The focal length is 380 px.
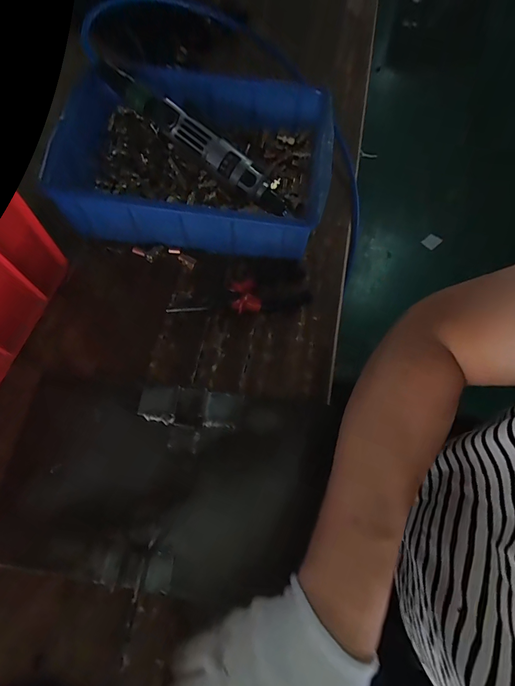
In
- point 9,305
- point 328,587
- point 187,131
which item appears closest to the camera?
point 328,587

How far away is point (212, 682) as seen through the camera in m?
0.26

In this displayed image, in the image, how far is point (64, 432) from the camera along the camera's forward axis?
357 mm

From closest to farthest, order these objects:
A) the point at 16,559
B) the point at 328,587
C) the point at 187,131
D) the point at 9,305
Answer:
the point at 328,587
the point at 16,559
the point at 9,305
the point at 187,131

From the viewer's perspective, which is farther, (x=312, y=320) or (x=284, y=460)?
(x=312, y=320)

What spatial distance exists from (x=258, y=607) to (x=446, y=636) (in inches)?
5.65

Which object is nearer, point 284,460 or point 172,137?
point 284,460

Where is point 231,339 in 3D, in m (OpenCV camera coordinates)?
(-0.029, -0.004, 0.415)

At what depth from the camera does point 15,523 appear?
32.5 cm

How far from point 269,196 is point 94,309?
9.26 inches

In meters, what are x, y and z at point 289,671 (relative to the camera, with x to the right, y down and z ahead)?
(0.021, 0.214, 0.245)

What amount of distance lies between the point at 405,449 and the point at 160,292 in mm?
301

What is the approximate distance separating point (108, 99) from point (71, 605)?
1.769ft

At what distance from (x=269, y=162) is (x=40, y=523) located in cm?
45.8

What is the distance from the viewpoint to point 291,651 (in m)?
0.25

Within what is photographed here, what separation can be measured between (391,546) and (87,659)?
26.7 centimetres

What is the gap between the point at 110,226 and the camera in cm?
42.3

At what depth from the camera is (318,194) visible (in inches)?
15.45

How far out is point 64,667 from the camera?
308 mm

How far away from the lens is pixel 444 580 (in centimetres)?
30.4

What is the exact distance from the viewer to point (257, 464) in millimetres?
352

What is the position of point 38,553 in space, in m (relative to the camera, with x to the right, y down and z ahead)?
(-0.185, 0.178, 0.318)

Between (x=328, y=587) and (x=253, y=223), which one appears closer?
(x=328, y=587)
